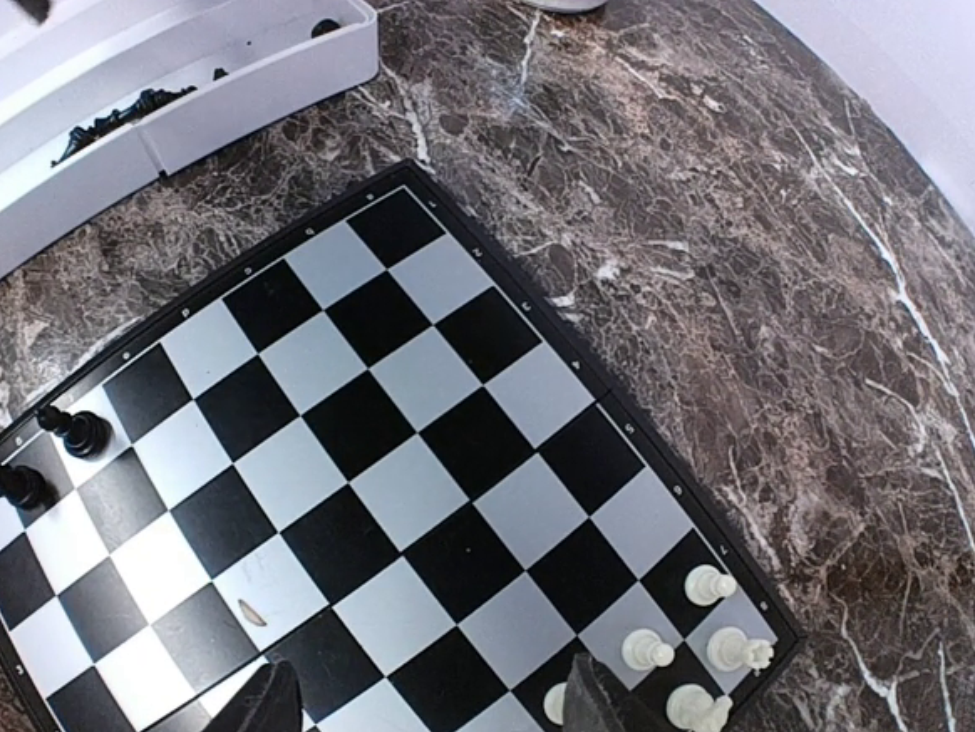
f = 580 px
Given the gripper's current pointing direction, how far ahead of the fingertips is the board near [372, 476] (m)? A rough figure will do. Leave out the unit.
0.11
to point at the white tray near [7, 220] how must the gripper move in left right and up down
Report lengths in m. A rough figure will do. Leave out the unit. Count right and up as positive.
[-0.21, +0.07]
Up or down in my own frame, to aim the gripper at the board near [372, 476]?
down
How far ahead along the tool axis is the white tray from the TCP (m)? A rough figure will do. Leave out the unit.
0.17
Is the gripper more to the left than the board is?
no
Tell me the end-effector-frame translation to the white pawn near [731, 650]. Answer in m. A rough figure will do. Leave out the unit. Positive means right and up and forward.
[+0.11, -0.08, +0.06]
